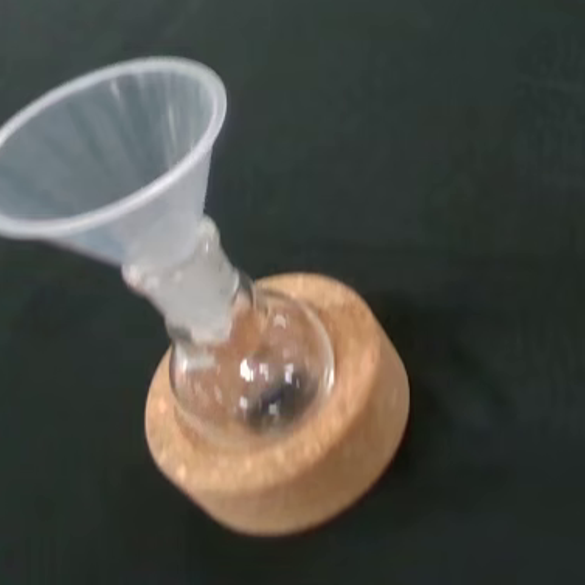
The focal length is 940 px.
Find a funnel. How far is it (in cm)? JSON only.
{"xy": [98, 168], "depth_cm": 24.9}
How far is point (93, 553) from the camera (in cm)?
30.6
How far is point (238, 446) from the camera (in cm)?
26.7
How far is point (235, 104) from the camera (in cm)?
44.9
